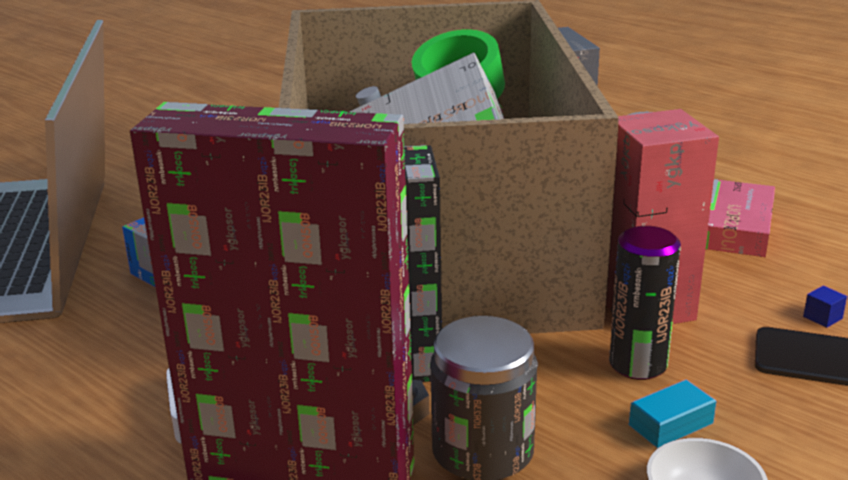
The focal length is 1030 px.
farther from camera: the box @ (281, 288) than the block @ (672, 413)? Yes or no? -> no
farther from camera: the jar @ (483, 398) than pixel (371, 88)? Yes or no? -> no
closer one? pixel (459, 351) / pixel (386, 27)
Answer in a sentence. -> Pixel (459, 351) is nearer the lens.
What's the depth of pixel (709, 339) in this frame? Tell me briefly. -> Around 38.7 inches.
